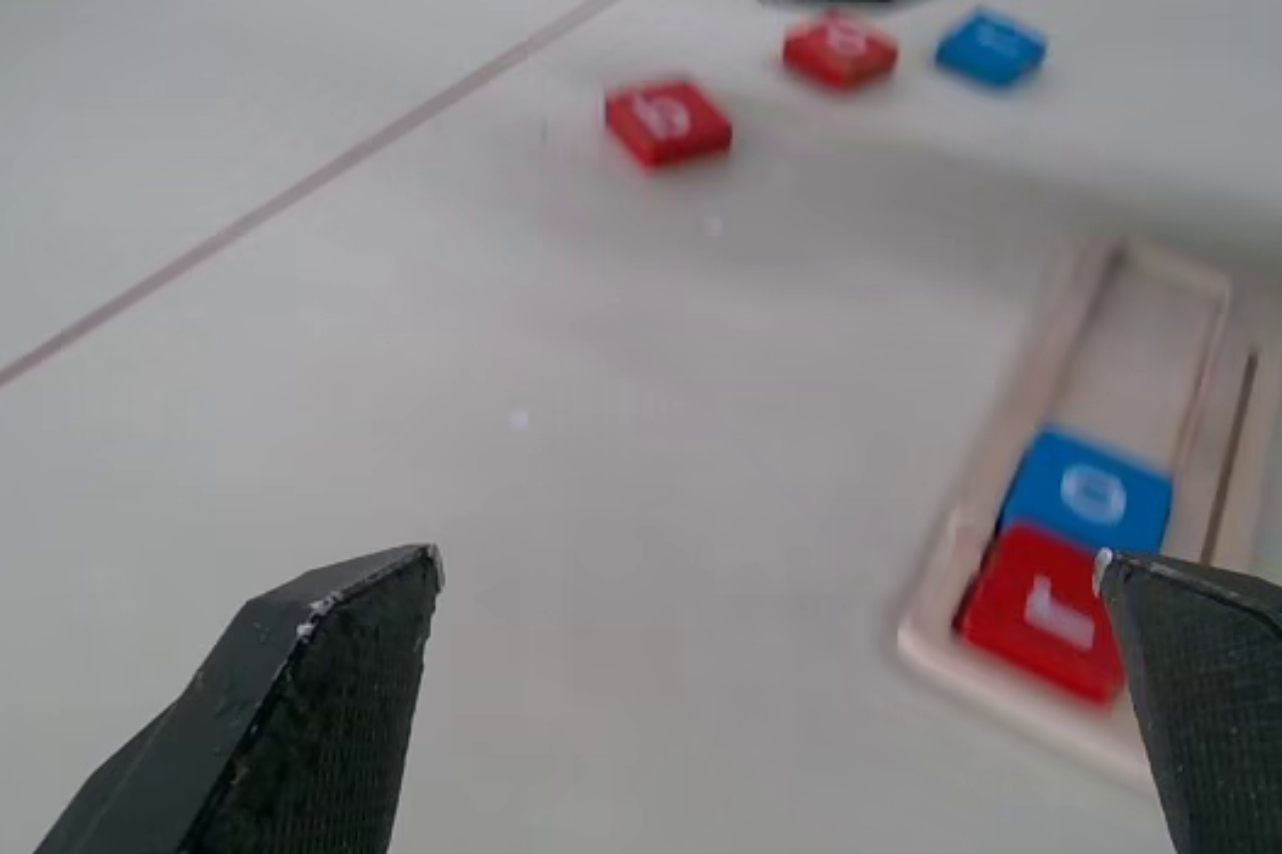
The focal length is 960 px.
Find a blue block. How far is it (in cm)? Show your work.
Location: (991, 47)
Edges: (950, 33), (1038, 69)
Size in pixels = sqrt((1038 - 950)^2 + (69 - 33)^2) = 95 px
Actual size ≈ 3.4 cm
Distance = focal length * actual size / size in pixels = 960 * 3.4 / 95 = 34.4 cm
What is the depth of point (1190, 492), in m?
0.216
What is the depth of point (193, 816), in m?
0.057
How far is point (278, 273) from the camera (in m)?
0.236
